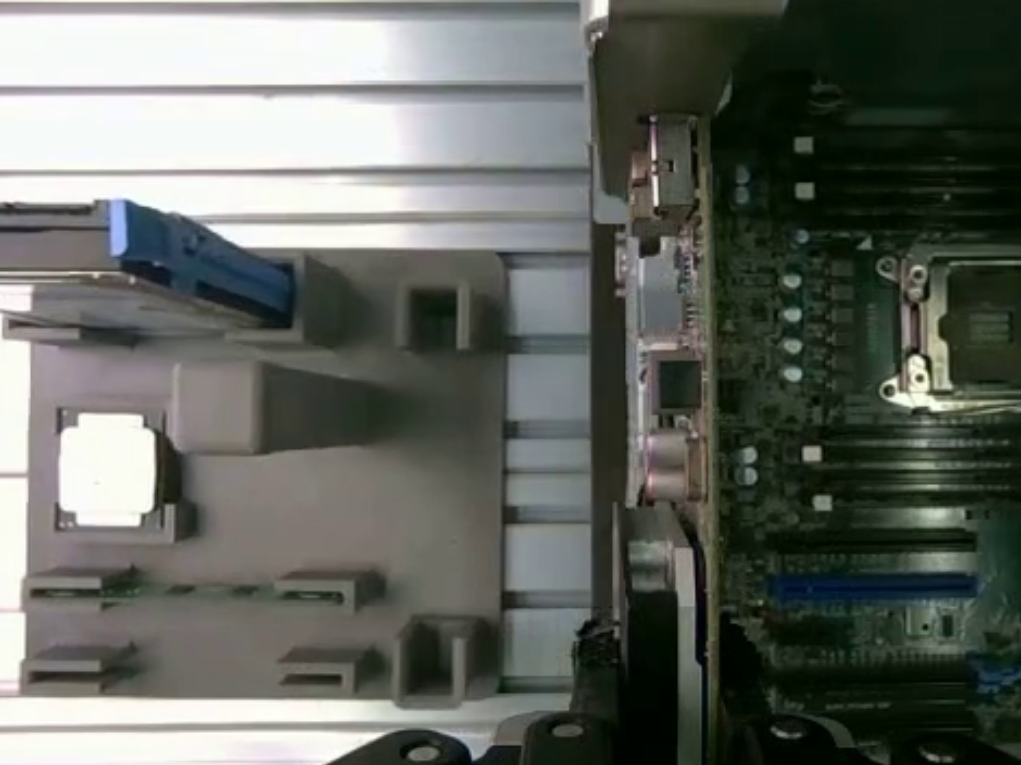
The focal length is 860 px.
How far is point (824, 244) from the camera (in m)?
0.388
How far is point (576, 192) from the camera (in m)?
0.406
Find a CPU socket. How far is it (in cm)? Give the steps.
Pixel: (989, 311)
Edge pixels: (988, 247), (990, 410)
Apparent size = sqrt((990 - 988)**2 + (410 - 247)**2) = 163 px
Real size ~ 7.4 cm
Distance = focal length * real size / apparent size = 860 * 7.4 / 163 = 39.0 cm
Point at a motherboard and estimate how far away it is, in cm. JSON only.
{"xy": [1004, 392], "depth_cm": 38.5}
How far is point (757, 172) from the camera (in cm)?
38.8
